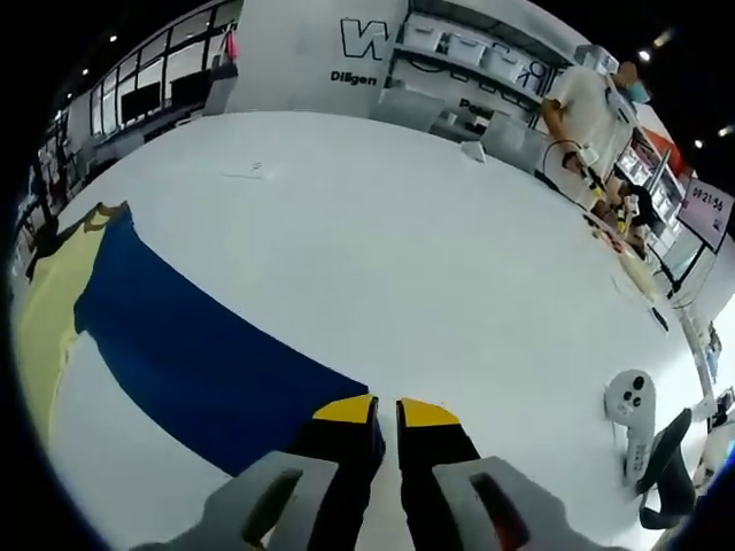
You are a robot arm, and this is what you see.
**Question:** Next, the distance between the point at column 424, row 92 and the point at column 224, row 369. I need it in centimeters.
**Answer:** Just about 252.8 cm.

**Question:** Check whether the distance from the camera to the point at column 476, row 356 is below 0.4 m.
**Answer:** Yes.

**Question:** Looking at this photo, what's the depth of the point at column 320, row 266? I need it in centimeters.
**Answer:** 19.6 cm.

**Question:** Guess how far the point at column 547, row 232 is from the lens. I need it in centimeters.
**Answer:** Close to 37.4 cm.

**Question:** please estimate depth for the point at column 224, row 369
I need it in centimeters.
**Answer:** It's roughly 12.1 cm from the lens.

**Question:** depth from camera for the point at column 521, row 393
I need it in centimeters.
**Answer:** About 15.3 cm.

